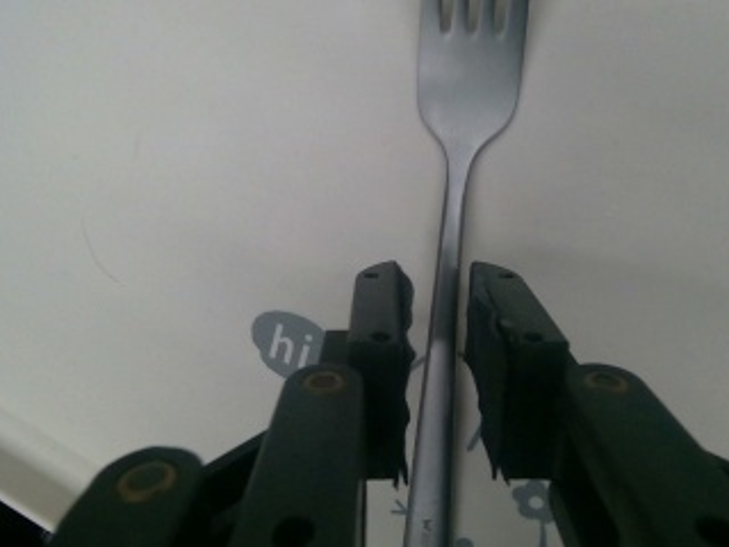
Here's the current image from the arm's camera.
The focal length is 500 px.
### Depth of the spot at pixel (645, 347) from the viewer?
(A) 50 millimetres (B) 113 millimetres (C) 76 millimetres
B

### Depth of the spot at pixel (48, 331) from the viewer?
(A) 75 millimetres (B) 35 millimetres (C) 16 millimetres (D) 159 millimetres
D

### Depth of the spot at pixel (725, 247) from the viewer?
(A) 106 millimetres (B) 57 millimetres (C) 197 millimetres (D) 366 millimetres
A

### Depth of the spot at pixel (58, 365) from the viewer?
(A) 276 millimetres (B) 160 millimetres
B

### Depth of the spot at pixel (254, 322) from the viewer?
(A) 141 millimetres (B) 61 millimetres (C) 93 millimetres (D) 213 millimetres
A

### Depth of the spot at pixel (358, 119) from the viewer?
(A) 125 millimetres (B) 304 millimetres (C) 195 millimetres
A

